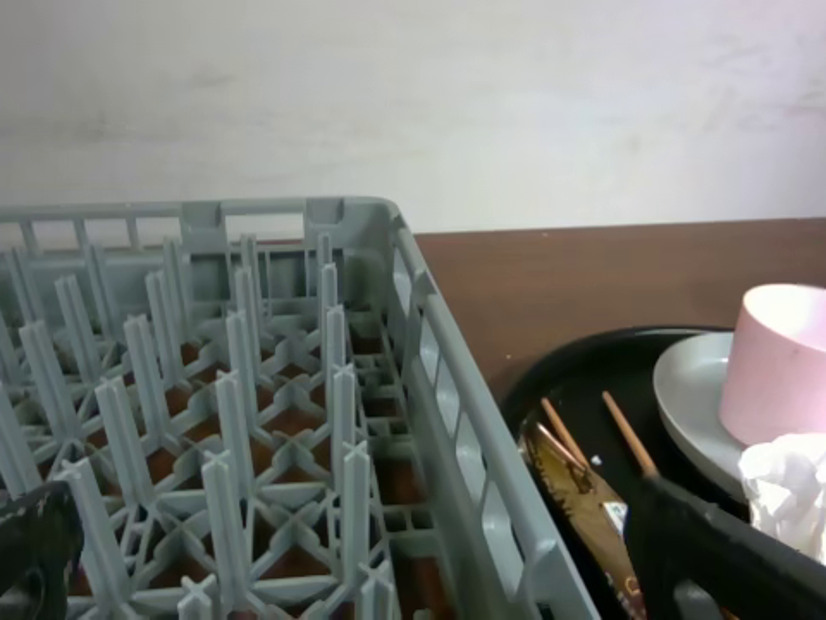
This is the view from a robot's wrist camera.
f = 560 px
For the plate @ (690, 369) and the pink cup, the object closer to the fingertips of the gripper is the pink cup.
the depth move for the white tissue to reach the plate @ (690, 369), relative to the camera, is farther
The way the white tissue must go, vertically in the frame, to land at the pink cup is up.
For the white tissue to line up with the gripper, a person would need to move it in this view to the left.
